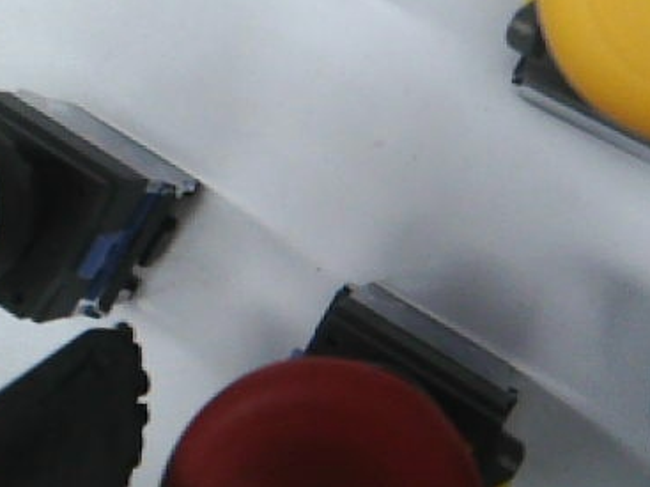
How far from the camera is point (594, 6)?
0.107 meters

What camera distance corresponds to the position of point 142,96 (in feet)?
0.616

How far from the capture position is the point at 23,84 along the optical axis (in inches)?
7.66

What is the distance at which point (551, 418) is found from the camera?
0.579 ft

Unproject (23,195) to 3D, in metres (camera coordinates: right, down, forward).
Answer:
(-0.050, -0.008, 0.150)

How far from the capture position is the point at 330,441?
109 millimetres

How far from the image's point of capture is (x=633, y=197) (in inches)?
6.71

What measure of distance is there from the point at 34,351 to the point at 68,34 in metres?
0.070

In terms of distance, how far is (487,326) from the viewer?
177mm

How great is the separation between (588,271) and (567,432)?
33 mm

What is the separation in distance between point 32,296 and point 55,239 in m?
0.010

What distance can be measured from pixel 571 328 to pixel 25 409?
0.114 meters

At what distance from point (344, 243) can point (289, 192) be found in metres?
0.016

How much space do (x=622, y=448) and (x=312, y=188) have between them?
82 millimetres

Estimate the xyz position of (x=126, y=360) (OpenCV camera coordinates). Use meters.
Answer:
(-0.025, 0.015, 0.114)

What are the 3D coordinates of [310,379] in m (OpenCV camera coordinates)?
(-0.002, 0.017, 0.111)

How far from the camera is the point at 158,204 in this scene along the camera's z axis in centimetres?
17.1

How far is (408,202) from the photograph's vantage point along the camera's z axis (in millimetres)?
180
